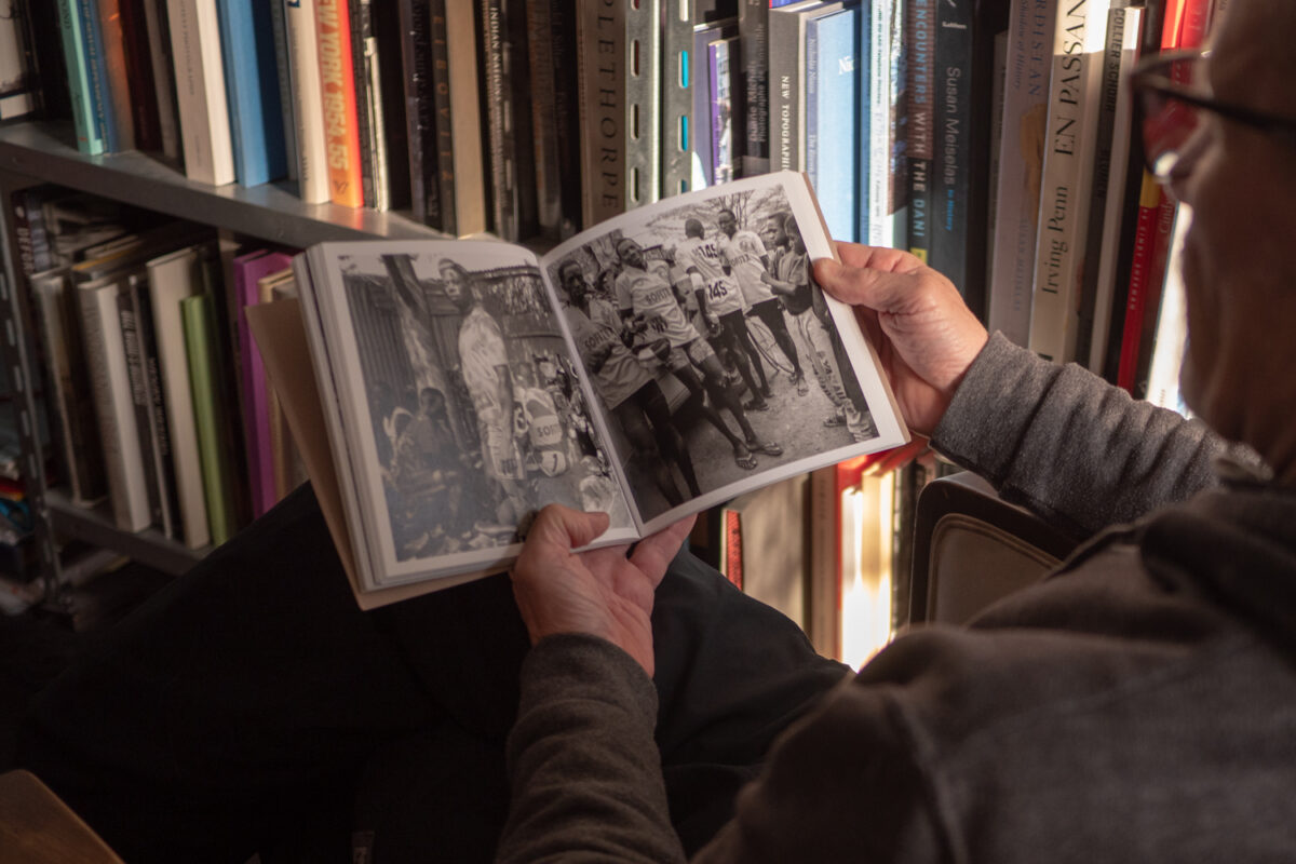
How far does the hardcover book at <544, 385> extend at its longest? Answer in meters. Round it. roughly 0.37 m
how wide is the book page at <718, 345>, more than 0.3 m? no
